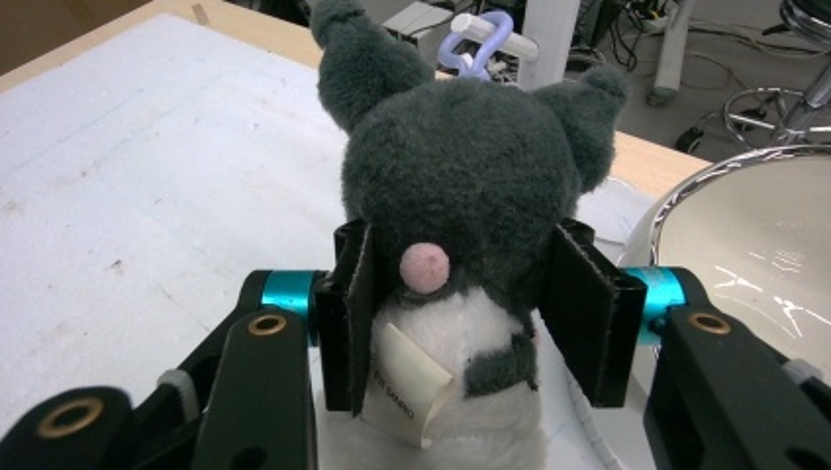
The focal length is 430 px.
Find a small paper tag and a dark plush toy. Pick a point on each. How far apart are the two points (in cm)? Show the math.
Small paper tag: at (408, 384), depth ~ 8.0 cm
Dark plush toy: at (477, 155), depth ~ 8.5 cm
Difference across the image ~ 4.6 cm
Depth difference = 8.5 - 8.0 = 0.5 cm
Straight-line distance = sqrt(difference across the image**2 + depth difference**2) = sqrt(4.6**2 + 0.5**2) = 4.6 cm
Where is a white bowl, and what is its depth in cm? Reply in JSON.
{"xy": [737, 228], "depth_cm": 20.1}
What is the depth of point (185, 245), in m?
0.296
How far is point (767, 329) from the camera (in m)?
0.203
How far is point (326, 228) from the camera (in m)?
0.296
